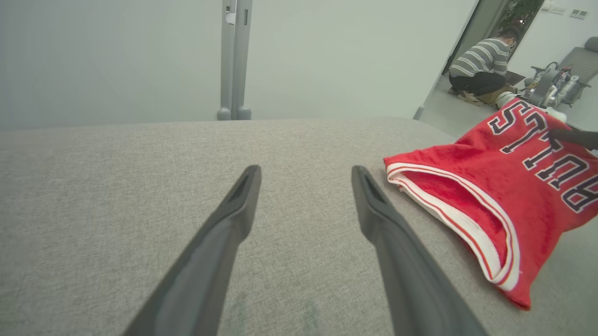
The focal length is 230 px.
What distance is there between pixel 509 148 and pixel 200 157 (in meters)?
0.38

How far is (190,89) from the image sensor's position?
0.58 m

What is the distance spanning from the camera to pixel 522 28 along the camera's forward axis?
8.930 feet

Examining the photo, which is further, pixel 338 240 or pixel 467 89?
pixel 467 89

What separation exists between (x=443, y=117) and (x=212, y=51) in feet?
6.45

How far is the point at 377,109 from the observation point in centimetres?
98.9

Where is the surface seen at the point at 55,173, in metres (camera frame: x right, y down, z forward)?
(-0.217, 0.011, 0.191)

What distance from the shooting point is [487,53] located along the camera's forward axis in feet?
7.44

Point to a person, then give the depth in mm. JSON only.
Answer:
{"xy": [485, 65], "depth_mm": 2308}

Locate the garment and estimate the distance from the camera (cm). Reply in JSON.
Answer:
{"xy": [505, 186], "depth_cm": 25.6}

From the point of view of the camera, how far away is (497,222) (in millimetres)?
232

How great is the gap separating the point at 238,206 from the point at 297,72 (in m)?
0.69

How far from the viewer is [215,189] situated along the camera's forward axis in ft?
0.72

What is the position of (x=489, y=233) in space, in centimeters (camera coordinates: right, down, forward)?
(19.4, 7.4, 22.4)

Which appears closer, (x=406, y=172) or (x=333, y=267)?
(x=333, y=267)

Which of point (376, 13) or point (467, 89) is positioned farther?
point (467, 89)

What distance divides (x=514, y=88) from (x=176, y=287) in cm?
359.9

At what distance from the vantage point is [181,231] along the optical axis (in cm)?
17.5

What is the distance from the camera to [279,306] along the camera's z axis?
0.15 meters
